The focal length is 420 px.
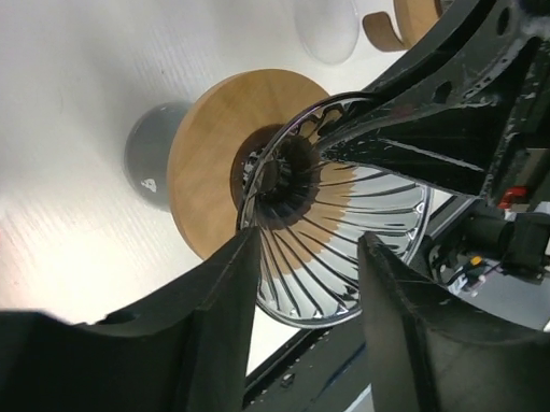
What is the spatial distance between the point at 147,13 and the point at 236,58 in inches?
3.13

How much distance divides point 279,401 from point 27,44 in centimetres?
40.0

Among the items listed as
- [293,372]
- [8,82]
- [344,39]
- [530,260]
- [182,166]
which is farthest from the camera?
[530,260]

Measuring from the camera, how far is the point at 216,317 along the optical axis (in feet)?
0.248

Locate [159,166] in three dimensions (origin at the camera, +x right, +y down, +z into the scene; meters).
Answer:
(-0.092, -0.032, 0.342)

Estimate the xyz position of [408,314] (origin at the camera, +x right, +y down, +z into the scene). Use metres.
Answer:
(0.025, 0.020, 0.076)

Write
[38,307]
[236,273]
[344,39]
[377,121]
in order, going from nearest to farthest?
[236,273], [377,121], [38,307], [344,39]

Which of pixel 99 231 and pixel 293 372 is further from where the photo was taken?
pixel 293 372

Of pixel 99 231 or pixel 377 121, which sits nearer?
pixel 377 121

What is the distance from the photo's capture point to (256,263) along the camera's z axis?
110 millimetres

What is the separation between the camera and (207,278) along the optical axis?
0.100 meters

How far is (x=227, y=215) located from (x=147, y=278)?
16.4cm

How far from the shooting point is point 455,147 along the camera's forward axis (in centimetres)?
17.1

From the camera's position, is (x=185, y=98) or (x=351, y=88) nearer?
(x=185, y=98)

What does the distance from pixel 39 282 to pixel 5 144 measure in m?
0.098

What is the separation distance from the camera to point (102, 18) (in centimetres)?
29.8

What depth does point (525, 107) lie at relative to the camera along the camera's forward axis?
12.7 cm

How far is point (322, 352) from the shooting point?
1.594ft

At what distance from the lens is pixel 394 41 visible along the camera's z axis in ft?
1.069

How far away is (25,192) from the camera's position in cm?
29.4

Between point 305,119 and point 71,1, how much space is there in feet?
0.698

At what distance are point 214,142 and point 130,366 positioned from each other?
0.177m

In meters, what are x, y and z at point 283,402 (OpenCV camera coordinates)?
(0.010, 0.213, 0.463)
